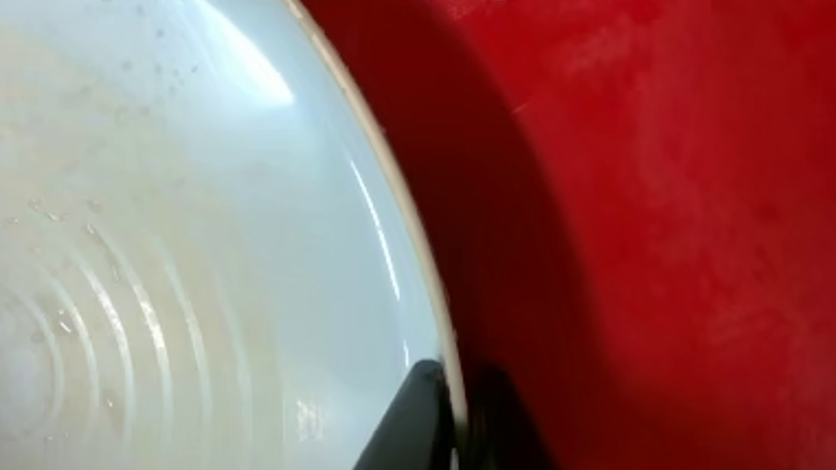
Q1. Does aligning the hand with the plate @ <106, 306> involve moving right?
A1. No

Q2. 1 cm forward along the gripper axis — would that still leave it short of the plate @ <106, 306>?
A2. Yes

